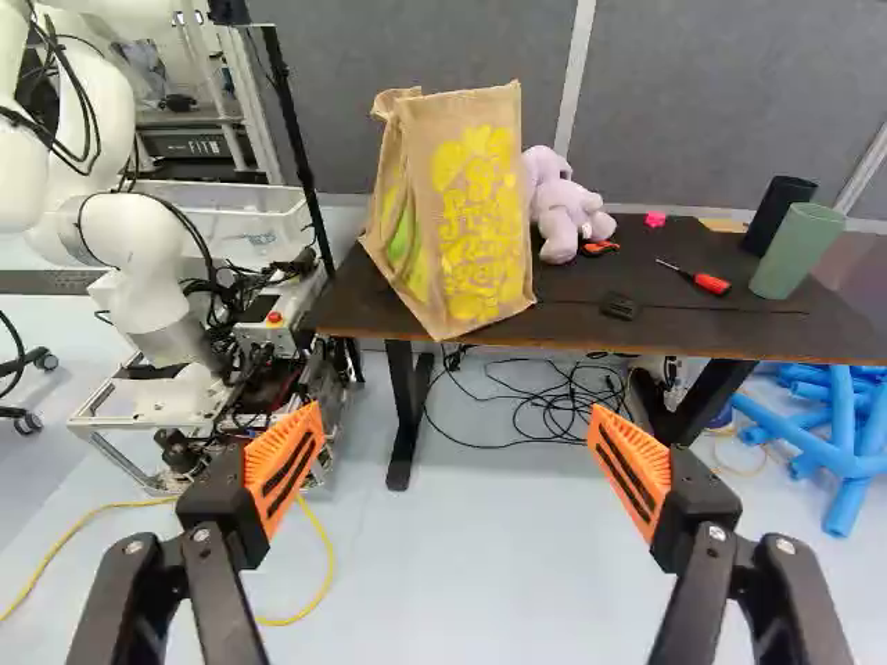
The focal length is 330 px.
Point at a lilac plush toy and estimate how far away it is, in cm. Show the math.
Position in the image: (568, 211)
Endpoints: (527, 149), (577, 239)
Size in pixels = sqrt((577 - 527)^2 + (239 - 149)^2) = 103 px
Actual size ≈ 23.9 cm
Depth = focal length * actual size / size in pixels = 330 * 23.9 / 103 = 76.6 cm
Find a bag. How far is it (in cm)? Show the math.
Position in the image: (445, 236)
Endpoints: (435, 94), (452, 336)
Size in pixels = sqrt((452 - 435)^2 + (336 - 94)^2) = 243 px
Actual size ≈ 31.6 cm
Depth = focal length * actual size / size in pixels = 330 * 31.6 / 243 = 42.9 cm
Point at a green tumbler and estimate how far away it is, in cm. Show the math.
Position in the image: (811, 227)
Endpoints: (773, 240), (816, 263)
Size in pixels = sqrt((816 - 773)^2 + (263 - 240)^2) = 49 px
Actual size ≈ 8.1 cm
Depth = focal length * actual size / size in pixels = 330 * 8.1 / 49 = 54.6 cm
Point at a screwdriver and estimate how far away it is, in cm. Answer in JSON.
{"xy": [703, 280], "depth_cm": 66.4}
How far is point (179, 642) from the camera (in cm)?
71.7
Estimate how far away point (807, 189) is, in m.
0.647
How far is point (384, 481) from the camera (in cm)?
100.6
